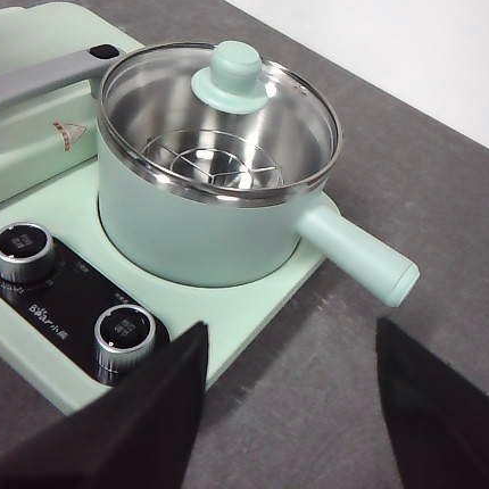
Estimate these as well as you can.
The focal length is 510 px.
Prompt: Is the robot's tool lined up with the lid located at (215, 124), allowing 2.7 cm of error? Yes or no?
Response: no

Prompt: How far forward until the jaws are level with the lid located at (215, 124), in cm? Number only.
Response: 27.4

